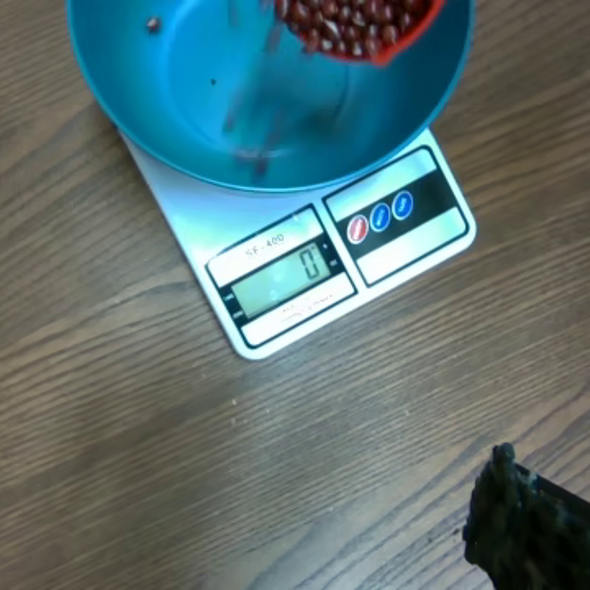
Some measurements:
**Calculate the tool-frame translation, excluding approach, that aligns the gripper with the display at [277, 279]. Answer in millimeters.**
To center the display at [277, 279] on the tool axis, the gripper moves 26 mm to the right and 47 mm down.

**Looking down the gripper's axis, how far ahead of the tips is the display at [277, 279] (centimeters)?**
Something like 19.3 cm.

